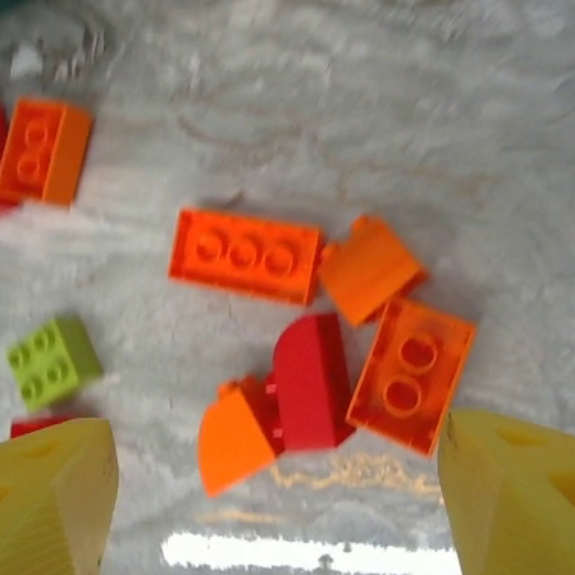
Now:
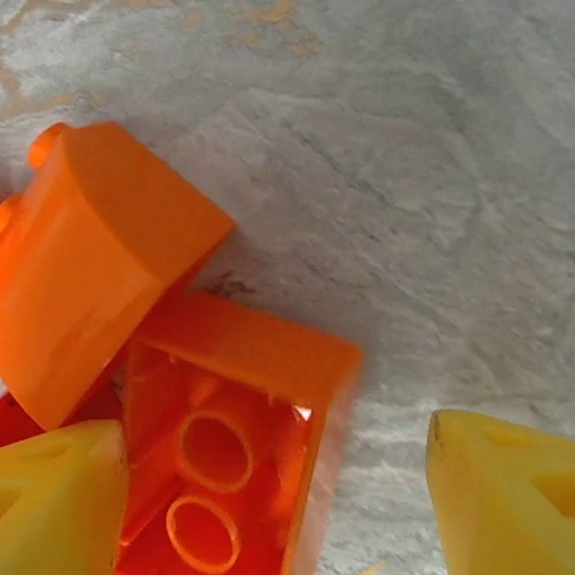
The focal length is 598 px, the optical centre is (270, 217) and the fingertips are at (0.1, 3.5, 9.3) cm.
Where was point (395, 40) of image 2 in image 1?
[518, 210]
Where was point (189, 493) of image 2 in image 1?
[399, 376]
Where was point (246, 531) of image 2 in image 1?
[425, 394]
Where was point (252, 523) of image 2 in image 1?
[428, 392]
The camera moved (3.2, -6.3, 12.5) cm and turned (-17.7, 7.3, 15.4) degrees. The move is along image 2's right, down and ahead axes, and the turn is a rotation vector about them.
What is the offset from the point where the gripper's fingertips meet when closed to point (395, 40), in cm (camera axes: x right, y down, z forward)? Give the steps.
Same point in image 1: (518, 210)
Lens distortion: small
Without the rotation = (518, 210) rotated by (17.7, -7.3, -15.4) degrees = (411, -34)
Parallax in y = -34 − 40 = -74 px
Pixels from centre = -34 − 217 = -251 px
Depth = (focal length × move down − pixels from centre × move ahead) ÷ parallax = (598 × (-6.3) − (-251) × 12.5) ÷ (-74) = (-3767.4 − (-3137.5)) ÷ (-74) = -629.9 ÷ (-74) = 8.5 cm
Right of the camera = (x − centre x) × depth ÷ focal length = (395 − 270) × 8.5 ÷ 598 = 1.8 cm
Down from the camera = (y − centre y) × depth ÷ focal length = (40 − 217) × 8.5 ÷ 598 = -2.5 cm
Offset = (right, down, depth) − fingertips = (1.8, -2.5, 8.5) − (0.1, 3.5, 9.3) = (1.7, -6.0, -0.8) cm
Between the fingers? no
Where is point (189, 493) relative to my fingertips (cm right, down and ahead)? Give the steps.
Same point in image 1: (399, 376)
Lens distortion: small
Without the rotation = (399, 376) rotated by (17.7, -7.3, -15.4) degrees = (331, 160)
Parallax in y = 160 − 493 = -333 px
Pixels from centre = 160 − 217 = -57 px
Depth = (focal length × move down − pixels from centre × move ahead) ÷ parallax = (598 × (-6.3) − (-57) × 12.5) ÷ (-333) = (-3767.4 − (-712.5)) ÷ (-333) = -3054.9 ÷ (-333) = 9.2 cm
Right of the camera = (x − centre x) × depth ÷ focal length = (189 − 270) × 9.2 ÷ 598 = -1.2 cm
Down from the camera = (y − centre y) × depth ÷ focal length = (493 − 217) × 9.2 ÷ 598 = 4.2 cm
Offset = (right, down, depth) − fingertips = (-1.2, 4.2, 9.2) − (0.1, 3.5, 9.3) = (-1.3, 0.7, -0.1) cm
Between the fingers? yes
